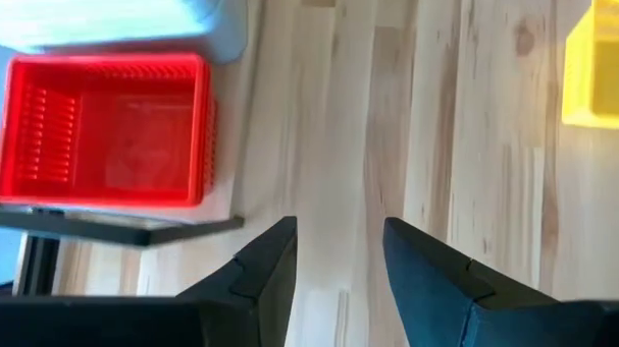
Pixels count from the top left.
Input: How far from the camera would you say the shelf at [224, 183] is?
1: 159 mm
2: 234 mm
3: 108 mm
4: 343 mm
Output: 4: 343 mm
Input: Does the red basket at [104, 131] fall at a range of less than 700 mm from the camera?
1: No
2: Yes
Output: 2: Yes
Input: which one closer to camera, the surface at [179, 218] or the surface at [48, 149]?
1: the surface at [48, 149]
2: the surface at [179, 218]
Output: 1: the surface at [48, 149]
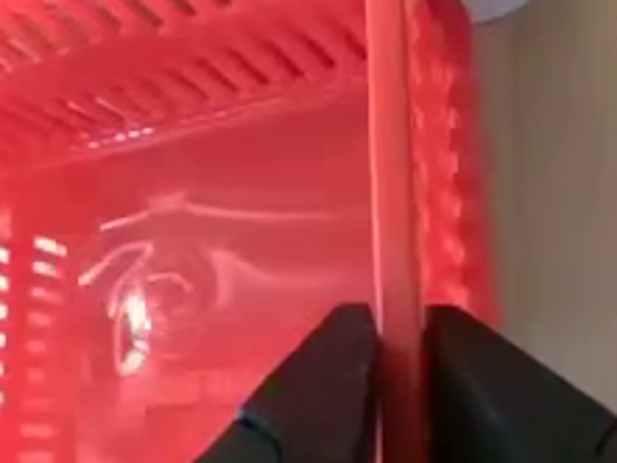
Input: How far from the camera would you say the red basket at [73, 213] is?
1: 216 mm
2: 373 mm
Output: 1: 216 mm
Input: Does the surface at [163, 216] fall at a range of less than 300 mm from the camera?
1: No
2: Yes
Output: 2: Yes
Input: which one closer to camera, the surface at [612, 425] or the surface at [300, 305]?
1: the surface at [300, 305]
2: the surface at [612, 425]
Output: 2: the surface at [612, 425]
